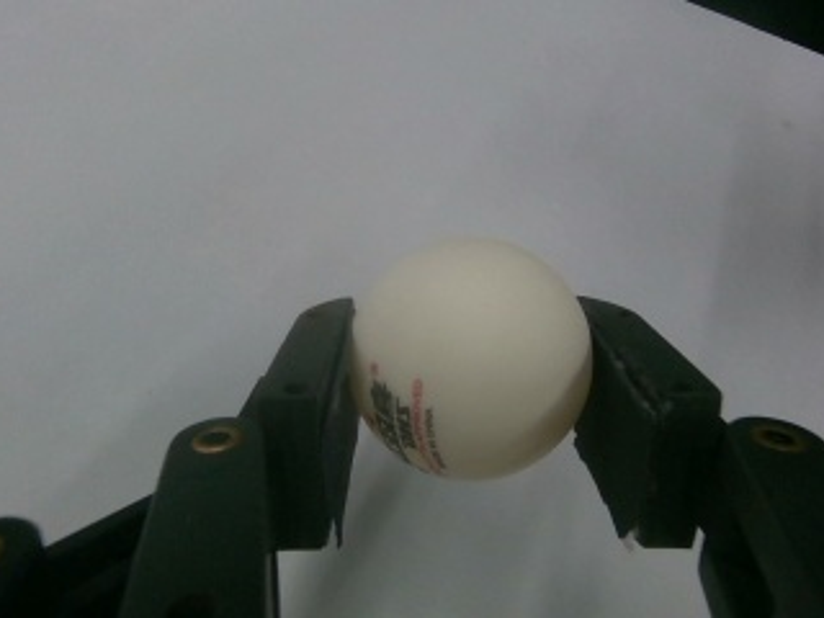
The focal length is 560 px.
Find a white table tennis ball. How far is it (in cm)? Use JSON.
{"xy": [472, 338], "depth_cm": 6.6}
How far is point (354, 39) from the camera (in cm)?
24.2
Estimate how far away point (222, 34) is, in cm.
22.8
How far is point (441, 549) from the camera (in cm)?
12.8
